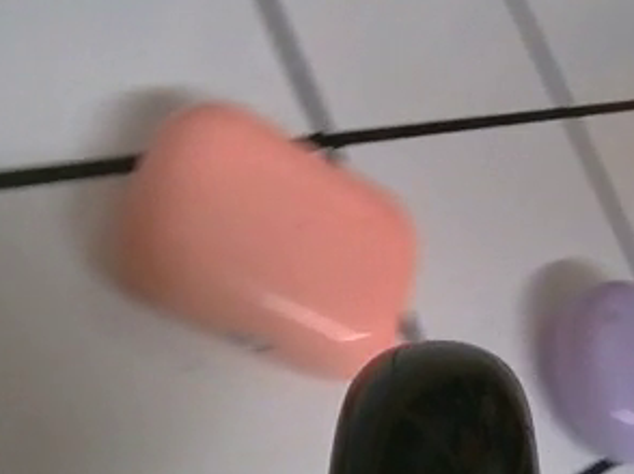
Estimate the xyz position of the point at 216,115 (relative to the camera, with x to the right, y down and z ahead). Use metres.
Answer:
(-0.019, -0.023, 0.170)

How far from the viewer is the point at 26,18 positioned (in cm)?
18.0

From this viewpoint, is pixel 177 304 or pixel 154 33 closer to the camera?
pixel 177 304

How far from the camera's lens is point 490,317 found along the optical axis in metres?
0.213

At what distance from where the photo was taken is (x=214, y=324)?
0.160 metres

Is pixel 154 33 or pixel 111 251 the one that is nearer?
pixel 111 251

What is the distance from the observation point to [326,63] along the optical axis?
22.0cm

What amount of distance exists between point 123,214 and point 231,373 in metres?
0.036

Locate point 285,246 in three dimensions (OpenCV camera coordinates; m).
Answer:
(-0.006, 0.002, 0.163)

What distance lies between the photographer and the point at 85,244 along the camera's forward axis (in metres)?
0.165

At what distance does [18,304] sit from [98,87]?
1.99 inches

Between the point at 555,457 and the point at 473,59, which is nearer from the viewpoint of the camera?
the point at 555,457

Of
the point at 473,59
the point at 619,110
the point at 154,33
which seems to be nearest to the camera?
the point at 154,33

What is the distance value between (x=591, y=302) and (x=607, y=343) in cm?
1.3

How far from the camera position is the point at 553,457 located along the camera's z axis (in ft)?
0.670

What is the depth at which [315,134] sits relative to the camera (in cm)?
20.7

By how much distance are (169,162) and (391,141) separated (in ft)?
0.249

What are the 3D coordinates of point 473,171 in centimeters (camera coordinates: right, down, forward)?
(4.3, -1.8, 23.3)

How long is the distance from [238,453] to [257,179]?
0.052 m

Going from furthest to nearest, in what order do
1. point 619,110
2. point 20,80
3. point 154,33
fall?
point 619,110, point 154,33, point 20,80

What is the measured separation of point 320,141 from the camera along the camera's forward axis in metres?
0.208

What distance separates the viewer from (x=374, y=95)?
0.224 meters
